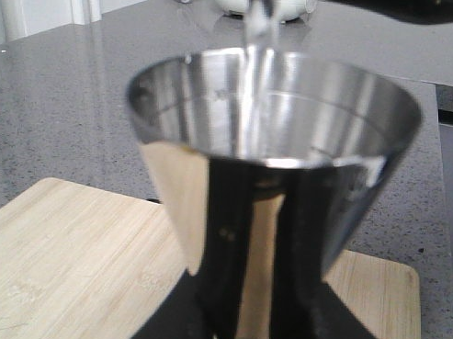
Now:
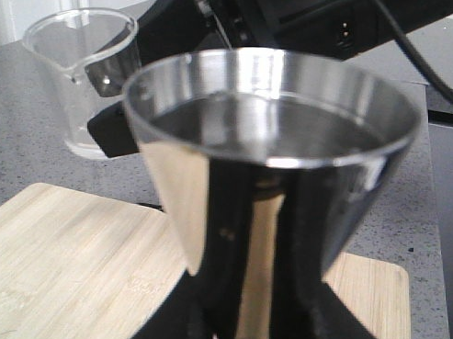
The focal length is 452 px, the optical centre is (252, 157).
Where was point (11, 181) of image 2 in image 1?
[22, 175]
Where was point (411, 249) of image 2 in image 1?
[421, 249]
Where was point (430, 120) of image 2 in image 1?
[440, 120]
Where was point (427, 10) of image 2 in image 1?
moved
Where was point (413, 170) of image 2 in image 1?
[423, 170]
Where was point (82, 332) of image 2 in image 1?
[92, 326]
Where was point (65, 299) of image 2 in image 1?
[76, 293]
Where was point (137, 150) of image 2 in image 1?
moved
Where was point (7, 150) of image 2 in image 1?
[18, 145]
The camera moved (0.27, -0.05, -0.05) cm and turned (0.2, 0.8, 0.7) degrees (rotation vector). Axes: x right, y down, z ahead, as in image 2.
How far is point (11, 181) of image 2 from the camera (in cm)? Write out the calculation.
Same point in image 1: (22, 175)
Lens distortion: small
With the camera's turn undone = (22, 175) rotated by (-0.2, -0.8, -0.7) degrees = (14, 180)
Disparity in x = 14 - 11 = 3 px, too small to triangulate
Depth by eye ~ 37.9 cm
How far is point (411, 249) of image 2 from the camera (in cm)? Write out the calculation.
Same point in image 1: (421, 249)
Lens distortion: small
With the camera's turn undone = (421, 249) rotated by (-0.2, -0.8, -0.7) degrees = (415, 248)
Disparity in x = 415 - 411 = 4 px, too small to triangulate
Depth by eye ~ 34.0 cm
